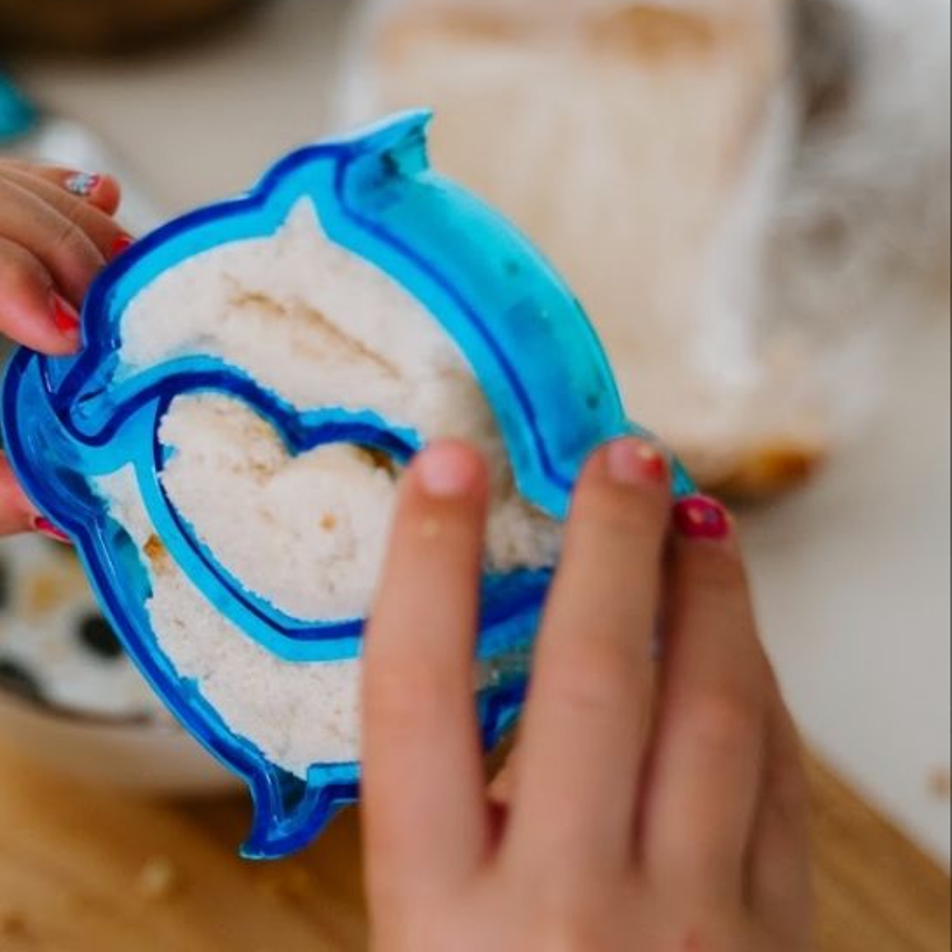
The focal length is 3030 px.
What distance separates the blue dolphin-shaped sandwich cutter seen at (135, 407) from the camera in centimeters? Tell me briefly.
Estimated at 52.4 cm.
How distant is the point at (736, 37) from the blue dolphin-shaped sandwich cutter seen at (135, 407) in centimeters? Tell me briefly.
37.9 cm
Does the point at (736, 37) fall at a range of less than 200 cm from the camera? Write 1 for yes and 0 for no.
1
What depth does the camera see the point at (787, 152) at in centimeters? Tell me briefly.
Close to 86.2 cm.
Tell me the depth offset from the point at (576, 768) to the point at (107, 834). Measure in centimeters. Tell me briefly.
27.7 cm farther.
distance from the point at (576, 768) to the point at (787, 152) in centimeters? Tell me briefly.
Around 46.1 cm, point to point.
